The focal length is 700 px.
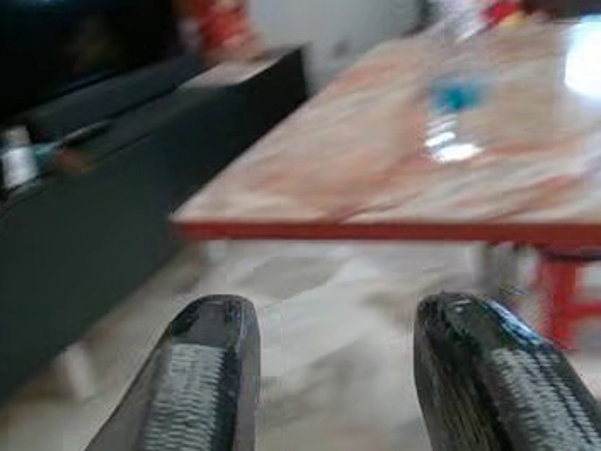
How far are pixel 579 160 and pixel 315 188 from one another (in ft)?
0.669

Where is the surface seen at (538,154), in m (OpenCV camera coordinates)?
(0.191, -0.057, 0.568)

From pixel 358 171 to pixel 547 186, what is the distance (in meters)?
0.157

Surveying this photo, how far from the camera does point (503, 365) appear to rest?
7.2cm

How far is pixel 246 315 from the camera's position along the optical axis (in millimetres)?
90

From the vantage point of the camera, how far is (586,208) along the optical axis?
460mm

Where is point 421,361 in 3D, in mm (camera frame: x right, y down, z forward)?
(17, 19, 97)

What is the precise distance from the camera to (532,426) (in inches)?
2.51

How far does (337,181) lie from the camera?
1.893 feet

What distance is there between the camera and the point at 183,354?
0.236 ft

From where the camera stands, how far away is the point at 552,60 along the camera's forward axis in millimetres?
877

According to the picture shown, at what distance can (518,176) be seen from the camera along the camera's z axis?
53.0cm

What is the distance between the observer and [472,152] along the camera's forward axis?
0.591m

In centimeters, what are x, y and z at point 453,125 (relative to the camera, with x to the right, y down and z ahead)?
(12.5, -8.2, 58.0)
